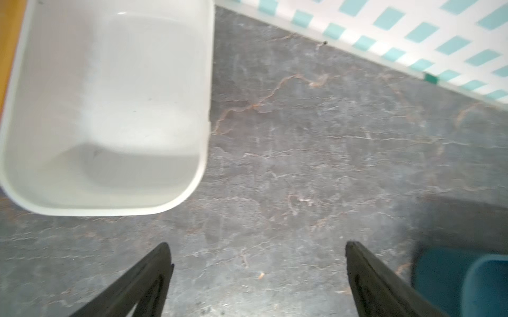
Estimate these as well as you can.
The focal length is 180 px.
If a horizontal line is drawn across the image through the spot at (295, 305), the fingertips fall above it.
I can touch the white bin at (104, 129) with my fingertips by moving 7 in left, 1 in up and 6 in forward.
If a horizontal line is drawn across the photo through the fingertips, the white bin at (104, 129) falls above it.
